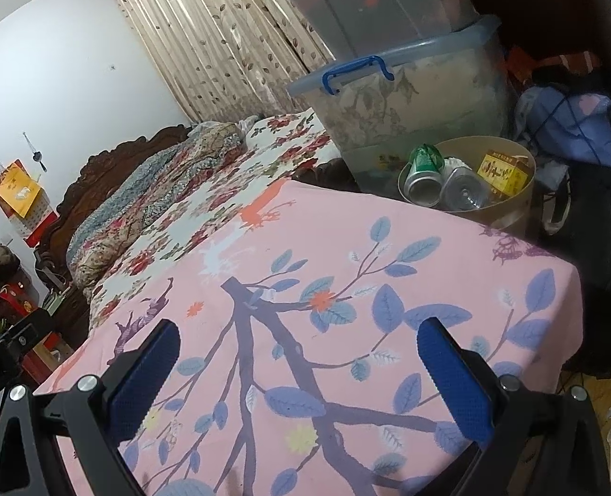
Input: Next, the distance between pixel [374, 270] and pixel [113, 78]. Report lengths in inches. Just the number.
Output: 112.1
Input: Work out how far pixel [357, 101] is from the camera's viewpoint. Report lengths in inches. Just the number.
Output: 21.8
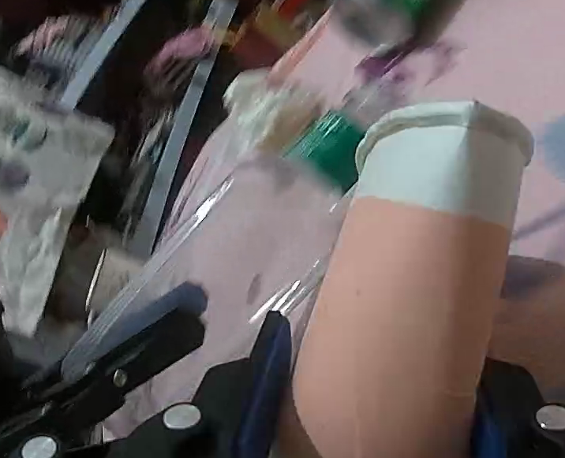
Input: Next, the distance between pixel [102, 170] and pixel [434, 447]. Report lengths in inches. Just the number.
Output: 59.4
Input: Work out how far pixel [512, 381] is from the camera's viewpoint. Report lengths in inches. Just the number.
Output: 3.2
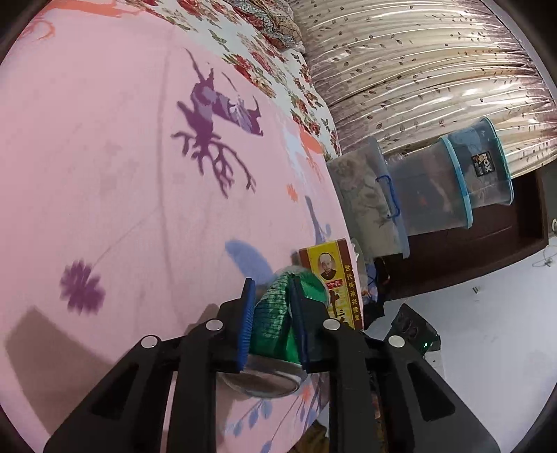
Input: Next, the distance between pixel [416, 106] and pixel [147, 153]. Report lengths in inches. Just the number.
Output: 62.1
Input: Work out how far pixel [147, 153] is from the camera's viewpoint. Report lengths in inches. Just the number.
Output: 5.1
